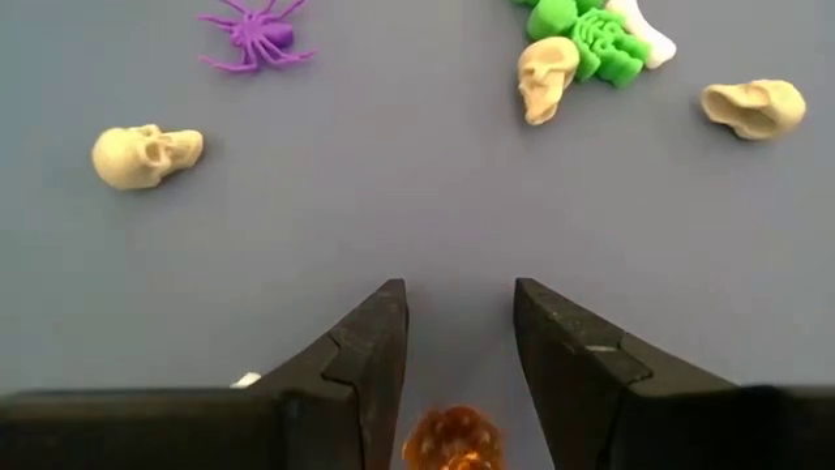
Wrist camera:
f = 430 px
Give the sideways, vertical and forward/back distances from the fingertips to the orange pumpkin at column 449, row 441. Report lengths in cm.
To land the fingertips on the orange pumpkin at column 449, row 441, translate the gripper 0.2 centimeters left, 2.7 centimeters down and 1.8 centimeters back.
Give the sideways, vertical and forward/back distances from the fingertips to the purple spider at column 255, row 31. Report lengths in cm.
To land the fingertips on the purple spider at column 255, row 31, translate the gripper 5.6 centimeters left, 6.7 centimeters up and 3.6 centimeters forward.
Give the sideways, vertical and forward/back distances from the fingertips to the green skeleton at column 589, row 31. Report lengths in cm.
To land the fingertips on the green skeleton at column 589, row 31, translate the gripper 3.8 centimeters right, 6.7 centimeters up and 3.4 centimeters forward.
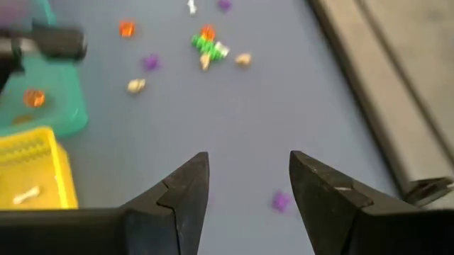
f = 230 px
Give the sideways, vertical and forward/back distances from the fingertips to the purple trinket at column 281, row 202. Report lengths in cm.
To land the fingertips on the purple trinket at column 281, row 202, translate the gripper 6.2 centimeters right, 14.6 centimeters down and 15.6 centimeters forward.
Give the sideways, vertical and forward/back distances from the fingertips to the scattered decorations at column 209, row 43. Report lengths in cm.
To land the fingertips on the scattered decorations at column 209, row 43, translate the gripper 3.8 centimeters left, 5.1 centimeters up and 29.1 centimeters forward.
